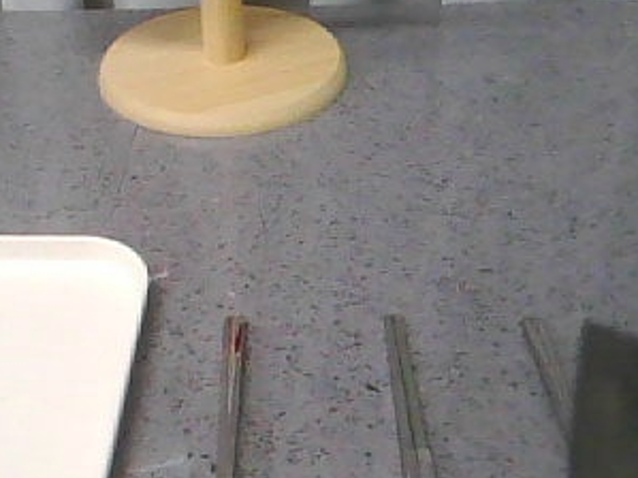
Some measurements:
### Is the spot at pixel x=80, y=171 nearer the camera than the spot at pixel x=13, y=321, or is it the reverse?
The spot at pixel x=13, y=321.

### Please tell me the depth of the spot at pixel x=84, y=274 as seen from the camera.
47.2 centimetres.

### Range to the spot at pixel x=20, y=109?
59.5 centimetres.

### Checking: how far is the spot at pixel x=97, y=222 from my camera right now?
50.8 centimetres.

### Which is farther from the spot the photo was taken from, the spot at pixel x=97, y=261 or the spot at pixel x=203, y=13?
The spot at pixel x=203, y=13.

